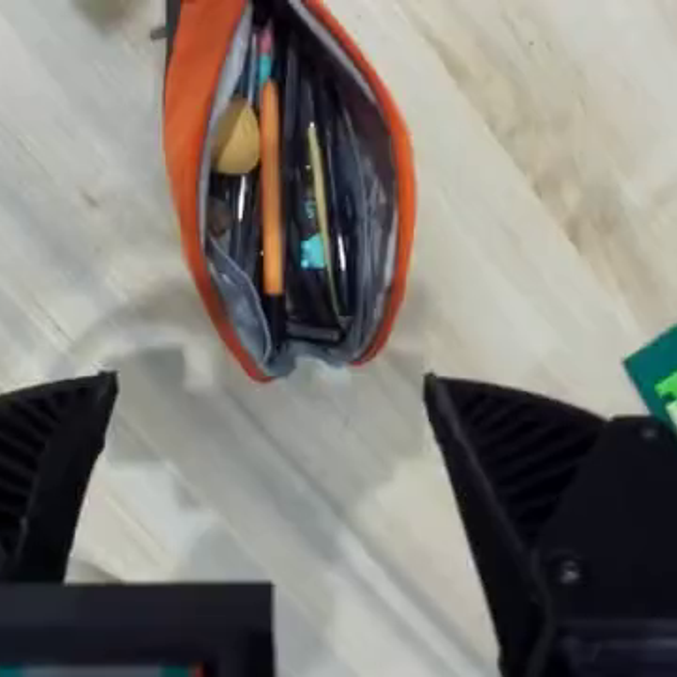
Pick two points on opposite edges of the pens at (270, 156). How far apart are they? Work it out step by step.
True span ≈ 11.5 cm
Opposite edges: (269, 79), (273, 296)
Span in the image = √((273 - 269)² + (296 - 79)²) = 217 px
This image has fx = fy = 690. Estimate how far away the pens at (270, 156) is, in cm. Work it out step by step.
Depth = focal length · true span / span in the image = 690 · 11.5 / 217 = 36.6 cm
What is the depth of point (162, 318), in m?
0.41
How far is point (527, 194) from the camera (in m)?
0.43
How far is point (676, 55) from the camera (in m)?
0.43
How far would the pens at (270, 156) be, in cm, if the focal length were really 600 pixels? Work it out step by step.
Depth = focal length · true span / span in the image = 600 · 11.5 / 217 = 31.8 cm
